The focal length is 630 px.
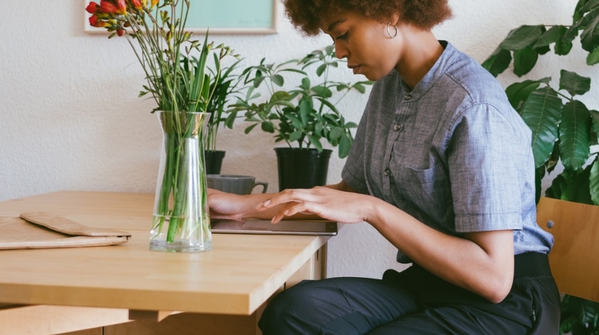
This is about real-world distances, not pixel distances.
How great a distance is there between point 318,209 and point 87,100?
1.31 meters

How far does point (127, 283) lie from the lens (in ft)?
2.39

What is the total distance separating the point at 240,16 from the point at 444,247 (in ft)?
3.84

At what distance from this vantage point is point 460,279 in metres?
1.05

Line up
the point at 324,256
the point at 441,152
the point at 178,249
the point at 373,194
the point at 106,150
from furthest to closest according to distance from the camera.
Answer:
the point at 106,150
the point at 324,256
the point at 373,194
the point at 441,152
the point at 178,249

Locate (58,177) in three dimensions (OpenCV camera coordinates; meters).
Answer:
(-0.81, 0.04, 2.12)

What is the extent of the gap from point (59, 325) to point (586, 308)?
52.1 inches

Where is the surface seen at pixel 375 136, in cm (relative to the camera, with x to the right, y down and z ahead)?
(17, -7, 142)

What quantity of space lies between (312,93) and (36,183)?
0.99 metres

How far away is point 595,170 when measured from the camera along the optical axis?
1.57 metres

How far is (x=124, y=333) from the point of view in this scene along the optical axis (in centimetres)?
162

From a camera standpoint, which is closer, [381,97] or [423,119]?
[423,119]

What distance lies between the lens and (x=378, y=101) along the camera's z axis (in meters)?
1.49

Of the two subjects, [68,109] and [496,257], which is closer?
[496,257]

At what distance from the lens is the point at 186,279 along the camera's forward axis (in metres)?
0.76

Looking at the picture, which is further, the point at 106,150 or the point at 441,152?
the point at 106,150

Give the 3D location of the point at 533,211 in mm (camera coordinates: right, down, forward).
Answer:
(470, 88, 1265)

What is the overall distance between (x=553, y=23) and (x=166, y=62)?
130 centimetres

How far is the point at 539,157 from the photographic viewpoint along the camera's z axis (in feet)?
4.99

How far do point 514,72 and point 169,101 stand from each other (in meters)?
1.16

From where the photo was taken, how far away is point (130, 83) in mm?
2074

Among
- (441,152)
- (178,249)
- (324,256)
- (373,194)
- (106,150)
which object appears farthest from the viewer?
(106,150)

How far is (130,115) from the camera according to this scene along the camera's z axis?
81.7 inches
